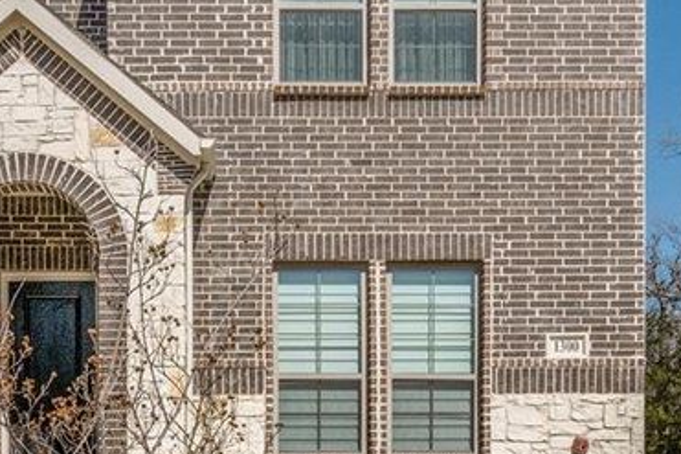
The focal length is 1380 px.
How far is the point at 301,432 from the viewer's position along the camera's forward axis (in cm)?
1533

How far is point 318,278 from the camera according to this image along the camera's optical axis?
15467 millimetres

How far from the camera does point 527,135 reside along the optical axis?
15593mm

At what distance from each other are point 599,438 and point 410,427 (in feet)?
6.73

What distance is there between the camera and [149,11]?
15.2 m

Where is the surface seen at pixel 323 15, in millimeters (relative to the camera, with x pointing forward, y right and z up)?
(15419, -183, 2378)

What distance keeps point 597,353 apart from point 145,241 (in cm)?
557

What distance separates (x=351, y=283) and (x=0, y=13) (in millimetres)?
4950

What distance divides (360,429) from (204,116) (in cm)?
383

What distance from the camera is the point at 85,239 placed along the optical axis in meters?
15.8

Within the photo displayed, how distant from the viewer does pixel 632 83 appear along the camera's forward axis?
15708mm

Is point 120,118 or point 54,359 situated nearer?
point 120,118

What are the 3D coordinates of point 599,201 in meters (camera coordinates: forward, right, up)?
(15.66, 2.88, 0.30)

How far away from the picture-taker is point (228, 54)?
1525cm

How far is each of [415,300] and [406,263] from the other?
0.42 m

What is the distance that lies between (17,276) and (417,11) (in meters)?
5.48

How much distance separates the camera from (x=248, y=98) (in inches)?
602

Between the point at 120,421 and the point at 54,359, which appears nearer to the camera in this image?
the point at 120,421

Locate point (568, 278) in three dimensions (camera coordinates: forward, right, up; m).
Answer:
(15.61, 2.51, -0.55)

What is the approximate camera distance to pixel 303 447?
50.3 ft
